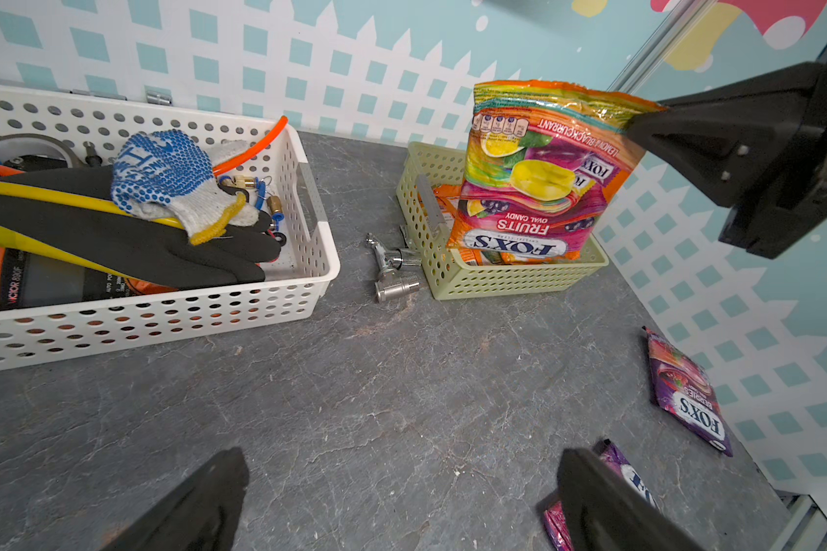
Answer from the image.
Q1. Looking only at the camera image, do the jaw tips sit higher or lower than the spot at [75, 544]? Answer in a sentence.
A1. The jaw tips are higher in the camera image.

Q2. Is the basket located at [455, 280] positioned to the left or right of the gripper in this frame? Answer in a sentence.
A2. To grasp the basket located at [455, 280], the jaws have to slide right.

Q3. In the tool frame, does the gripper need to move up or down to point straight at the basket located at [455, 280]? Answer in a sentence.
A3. In the gripper frame, the vertical direction toward the basket located at [455, 280] is down.

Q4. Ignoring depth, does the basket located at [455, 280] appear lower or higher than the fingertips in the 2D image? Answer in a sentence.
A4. The basket located at [455, 280] is higher in the 2D image.

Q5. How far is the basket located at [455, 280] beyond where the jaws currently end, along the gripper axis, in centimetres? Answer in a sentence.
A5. Along the gripper's pointing direction, the basket located at [455, 280] lies ahead of the fingertips by 29.6 cm.

